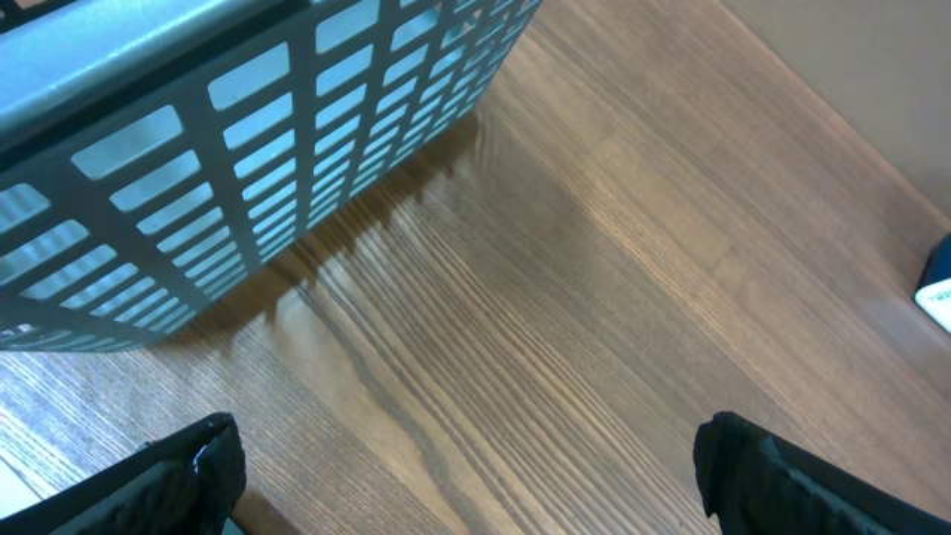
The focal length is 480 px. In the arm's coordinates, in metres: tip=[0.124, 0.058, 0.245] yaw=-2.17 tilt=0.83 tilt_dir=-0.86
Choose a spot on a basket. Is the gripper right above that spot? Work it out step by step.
Basket: at (225, 165)
Going straight down, the gripper lands at: (371, 435)
Offset right in the picture ≈ -0.072 m
Offset up in the picture ≈ 0.090 m
Picture right, in the arm's axes = (cos(yaw), sin(yaw)) = (cos(-2.17), sin(-2.17)) = (-0.564, -0.826)
Picture up, in the arm's axes = (-sin(yaw), cos(yaw)) = (0.826, -0.564)
Move = offset right × picture right + offset up × picture up = -0.072 × (-0.564, -0.826) + 0.090 × (0.826, -0.564) = (0.115, 0.009) m
Goal = tip + move = (0.124, 0.058) + (0.115, 0.009) = (0.239, 0.067) m
Length of the move = √(0.115² + 0.009²) = 0.115 m
Lined up (within 0.02 m)? 0.115 ≥ 0.02, so no
